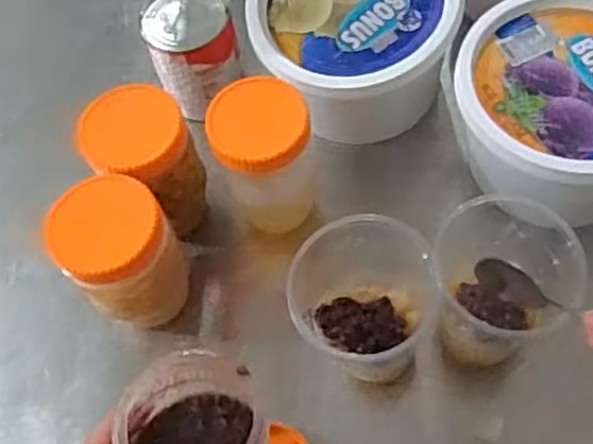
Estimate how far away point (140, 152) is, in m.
0.534
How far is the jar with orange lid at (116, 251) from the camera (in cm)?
52.7
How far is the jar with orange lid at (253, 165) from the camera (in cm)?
56.6
